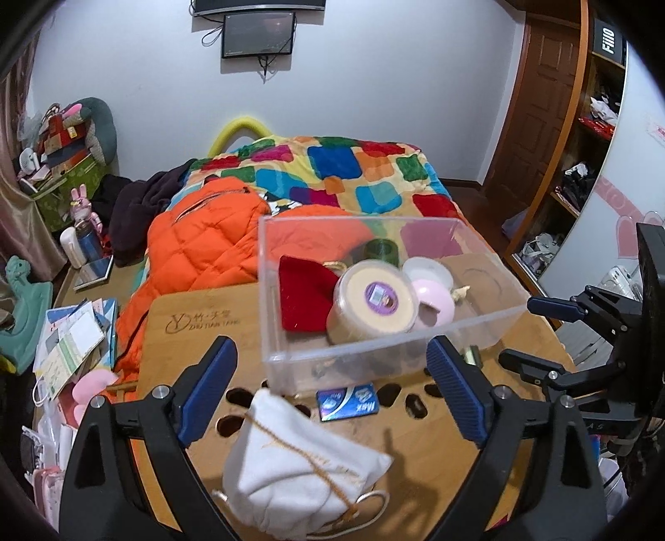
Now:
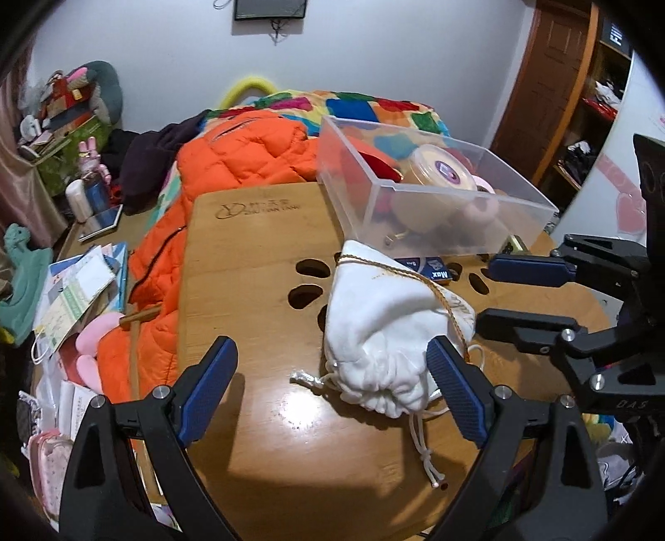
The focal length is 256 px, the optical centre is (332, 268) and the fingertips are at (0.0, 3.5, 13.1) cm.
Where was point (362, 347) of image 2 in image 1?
[248, 498]
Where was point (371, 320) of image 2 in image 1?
[252, 484]
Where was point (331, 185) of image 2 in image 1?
[265, 304]
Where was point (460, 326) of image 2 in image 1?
[343, 490]
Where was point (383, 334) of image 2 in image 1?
[271, 488]
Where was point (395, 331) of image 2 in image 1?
[283, 486]
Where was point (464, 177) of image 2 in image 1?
[406, 297]
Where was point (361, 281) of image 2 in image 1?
[252, 447]
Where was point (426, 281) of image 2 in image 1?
[308, 456]
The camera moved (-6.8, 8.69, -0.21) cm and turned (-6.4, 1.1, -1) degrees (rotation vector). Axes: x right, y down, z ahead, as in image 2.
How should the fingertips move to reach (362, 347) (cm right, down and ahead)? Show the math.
In image 1: (248, 498)
Lens distortion: too large to triangulate
Depth by eye: about 11.2 cm
Right of the camera: about 1.4 cm
Down from the camera: about 3.6 cm
Offset = (right, down, depth) - fingertips = (1.4, 3.6, 11.2) - (0.0, 3.5, 13.1) = (1.4, 0.1, -1.9) cm
Between the fingers? yes
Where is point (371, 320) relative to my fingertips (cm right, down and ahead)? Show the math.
In image 1: (252, 484)
Lens distortion: too large to triangulate
Depth by eye: about 11.6 cm
Right of the camera = (x - centre x) * depth / focal length = (371 - 332) * 11.6 / 256 = 1.8 cm
Down from the camera = (y - centre y) * depth / focal length = (320 - 268) * 11.6 / 256 = 2.4 cm
Offset = (right, down, depth) - fingertips = (1.8, 2.4, 11.6) - (0.0, 3.5, 13.1) = (1.8, -1.1, -1.5) cm
Between the fingers? maybe
